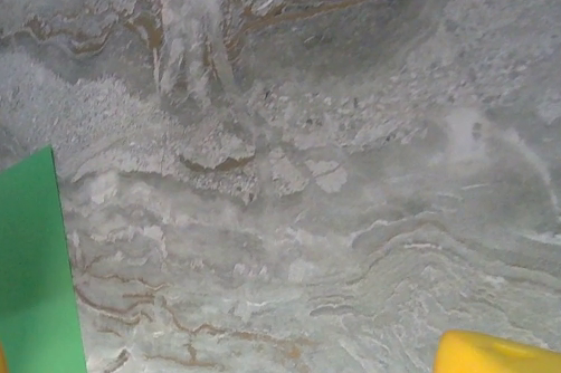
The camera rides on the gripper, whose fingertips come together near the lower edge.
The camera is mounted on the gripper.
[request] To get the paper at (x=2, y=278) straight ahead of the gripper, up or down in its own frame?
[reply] It's down.
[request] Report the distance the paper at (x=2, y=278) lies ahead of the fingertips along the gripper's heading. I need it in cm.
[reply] The paper at (x=2, y=278) is 17 centimeters ahead.
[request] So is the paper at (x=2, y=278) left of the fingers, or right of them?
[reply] My answer: left.
